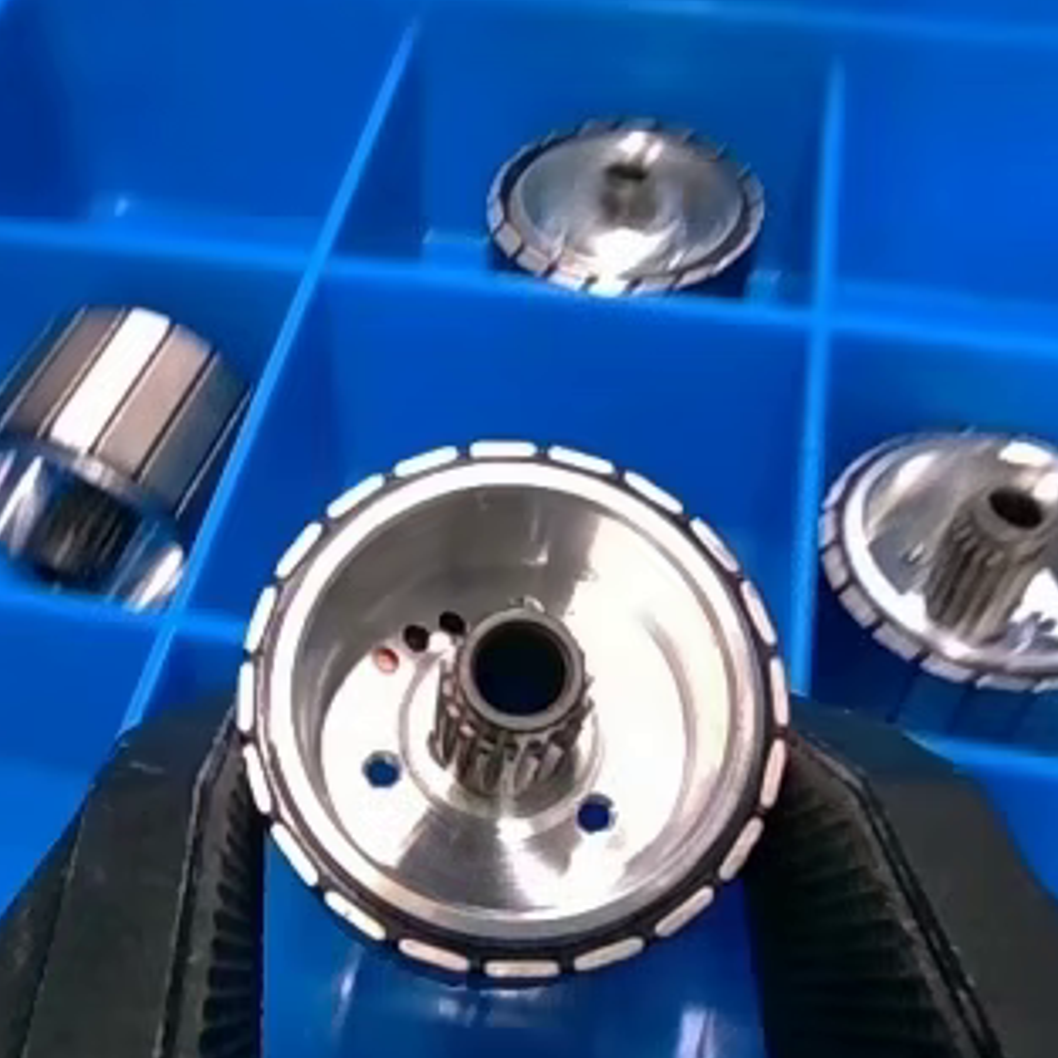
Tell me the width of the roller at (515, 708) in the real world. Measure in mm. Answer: 37 millimeters
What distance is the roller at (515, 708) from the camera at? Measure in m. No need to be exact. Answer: 0.09 meters
